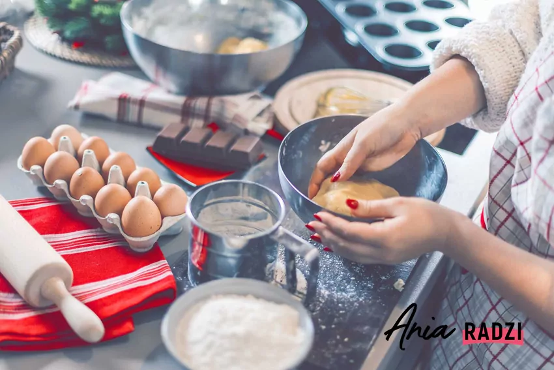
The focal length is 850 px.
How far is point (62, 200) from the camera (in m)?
1.104
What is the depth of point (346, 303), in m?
1.000
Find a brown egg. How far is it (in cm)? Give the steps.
Location: (141, 217)
Opposite edges: (131, 236), (150, 199)
Size in the image = √((150 - 131)² + (236 - 199)²) = 42 px
True size ≈ 5.0 cm
Depth = focal length × true size / size in the image = 850 × 5.0 / 42 = 101.2 cm
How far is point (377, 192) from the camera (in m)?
1.074
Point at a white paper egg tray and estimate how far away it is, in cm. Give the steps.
Location: (89, 202)
Opposite edges: (19, 156), (176, 233)
Size in the image = √((176 - 19)² + (233 - 156)²) = 175 px
True size ≈ 22.1 cm
Depth = focal length × true size / size in the image = 850 × 22.1 / 175 = 107.3 cm
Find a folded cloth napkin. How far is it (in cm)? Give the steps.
Location: (171, 106)
Opposite edges: (75, 96), (272, 117)
Size in the image = √((272 - 75)² + (117 - 96)²) = 198 px
True size ≈ 30.5 cm
Depth = focal length × true size / size in the image = 850 × 30.5 / 198 = 130.9 cm
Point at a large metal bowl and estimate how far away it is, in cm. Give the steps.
Location: (333, 130)
Opposite edges: (279, 158), (446, 174)
Size in the image = √((446 - 279)² + (174 - 158)²) = 168 px
True size ≈ 22.4 cm
Depth = focal length × true size / size in the image = 850 × 22.4 / 168 = 113.3 cm
